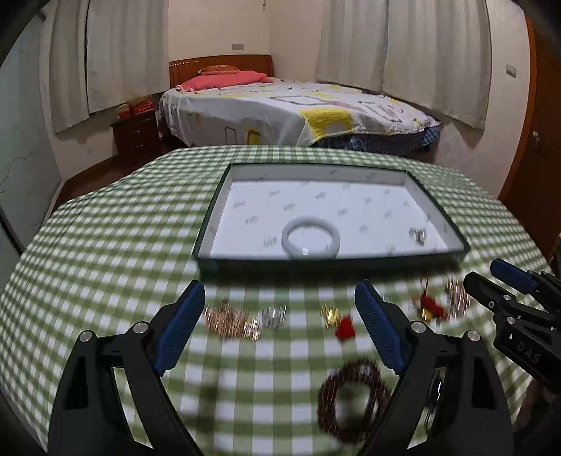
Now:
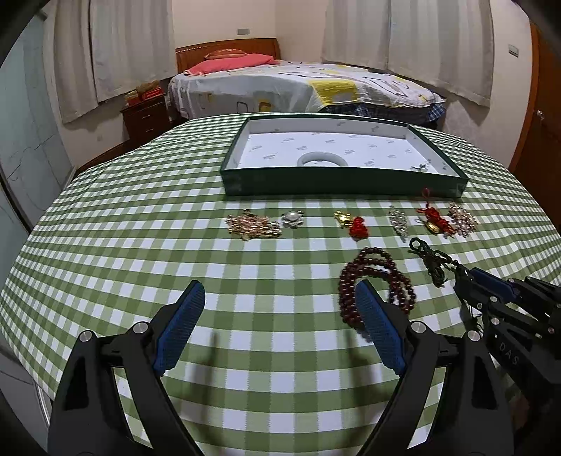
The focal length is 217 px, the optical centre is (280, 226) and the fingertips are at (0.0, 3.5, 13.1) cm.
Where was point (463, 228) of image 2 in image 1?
[458, 310]
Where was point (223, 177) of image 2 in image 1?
[197, 261]
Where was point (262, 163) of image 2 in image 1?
[242, 234]
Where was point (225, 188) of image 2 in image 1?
[201, 266]
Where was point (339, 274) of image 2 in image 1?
[320, 386]
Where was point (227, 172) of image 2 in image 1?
[201, 259]
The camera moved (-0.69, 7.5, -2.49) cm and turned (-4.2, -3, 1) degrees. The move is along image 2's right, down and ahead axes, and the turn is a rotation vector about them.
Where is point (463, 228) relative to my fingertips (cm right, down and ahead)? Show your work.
Match in image 1: (458, 310)
Lens distortion: too large to triangulate
Depth ≈ 18.8 cm
Right of the camera ≈ 21.6 cm
Down from the camera ≈ 0.3 cm
From the fingertips = (right, down, depth) - fingertips = (21.6, 0.3, 18.8) - (0.0, 3.5, 13.1) = (21.6, -3.2, 5.7) cm
Is that point where the fingertips would close? no
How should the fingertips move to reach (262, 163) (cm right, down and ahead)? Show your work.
Match in image 1: (242, 234)
Lens distortion: small
Corrected for the turn = (242, 234) rotated by (4.2, 3, -1) degrees = (254, 219)
Disparity in y = 219 - 163 = 56 px
Pixels from centre = 219 - 226 = -7 px
Depth = (focal length · move down - pixels from centre · move ahead) / disparity = (217 · 7.5 - (-7) · (-2.49)) / 56 = (1627.5 - 17.43) / 56 = 1610.07 / 56 = 28.8 cm
Right of the camera ≈ -2.5 cm
Down from the camera ≈ -8.6 cm
From the fingertips = (right, down, depth) - fingertips = (-2.5, -8.6, 28.8) - (0.0, 3.5, 13.1) = (-2.5, -12.1, 15.7) cm
Is that point where the fingertips would close? no
